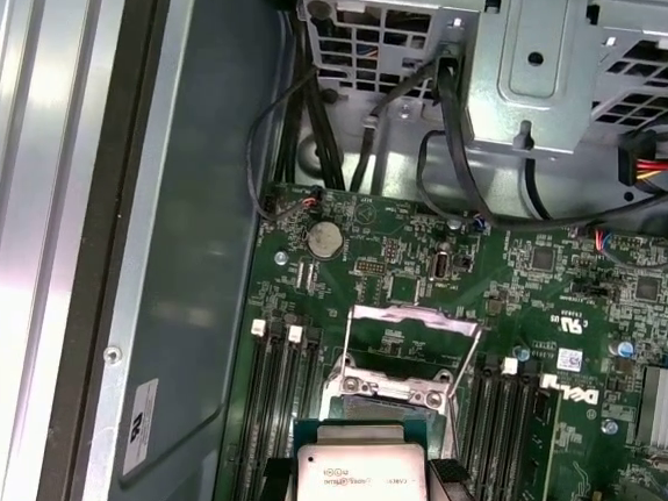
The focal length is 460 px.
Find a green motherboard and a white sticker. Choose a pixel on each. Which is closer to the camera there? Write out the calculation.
Green motherboard: at (596, 324), depth ~ 25.3 cm
White sticker: at (138, 432), depth ~ 15.7 cm
Depths: 15.7 < 25.3
Closer to the camera: white sticker
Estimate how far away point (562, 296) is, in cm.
25.5
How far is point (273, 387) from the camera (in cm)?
26.1
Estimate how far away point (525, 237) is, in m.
0.258
